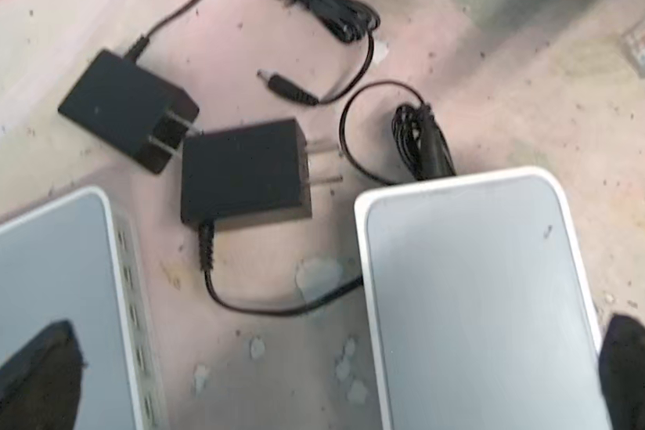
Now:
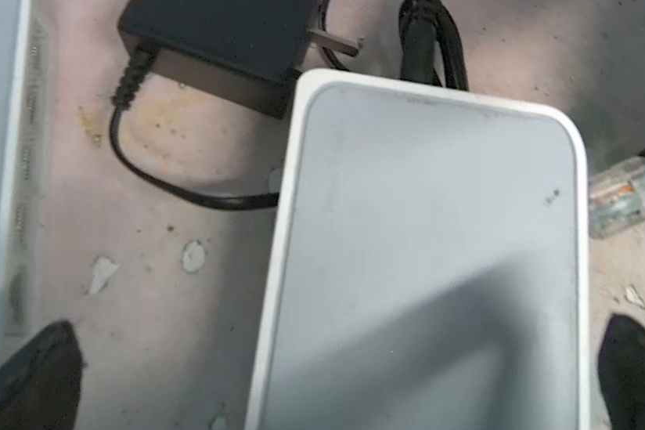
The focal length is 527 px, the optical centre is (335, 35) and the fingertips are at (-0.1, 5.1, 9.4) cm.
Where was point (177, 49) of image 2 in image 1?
[225, 215]
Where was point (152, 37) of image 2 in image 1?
[207, 215]
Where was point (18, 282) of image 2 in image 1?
[150, 403]
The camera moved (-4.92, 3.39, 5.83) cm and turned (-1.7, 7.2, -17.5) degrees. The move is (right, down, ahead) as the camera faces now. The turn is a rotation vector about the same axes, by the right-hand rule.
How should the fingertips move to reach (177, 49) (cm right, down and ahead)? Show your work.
Match in image 1: (225, 215)
Lens distortion: small, but non-square pixels can throw off triangulation
Estimated depth ≈ 14.2 cm
Right of the camera = (x − centre x) × depth / focal length = (177 − 335) × 14.2 / 527 = -4.3 cm
Down from the camera = (y − centre y) × depth / focal length = (49 − 35) × 14.2 / 527 = 0.4 cm
Offset = (right, down, depth) − fingertips = (-4.3, 0.4, 14.2) − (-0.1, 5.1, 9.4) = (-4.2, -4.7, 4.8) cm
Would closing now pinch that exact spot? no
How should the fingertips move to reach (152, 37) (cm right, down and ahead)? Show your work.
Match in image 1: (207, 215)
Lens distortion: small, but non-square pixels can throw off triangulation
Estimated depth ≈ 14.2 cm
Right of the camera = (x − centre x) × depth / focal length = (152 − 335) × 14.2 / 527 = -4.9 cm
Down from the camera = (y − centre y) × depth / focal length = (37 − 35) × 14.2 / 527 = 0.1 cm
Offset = (right, down, depth) − fingertips = (-4.9, 0.1, 14.2) − (-0.1, 5.1, 9.4) = (-4.8, -5.0, 4.8) cm
Would closing now pinch that exact spot? no
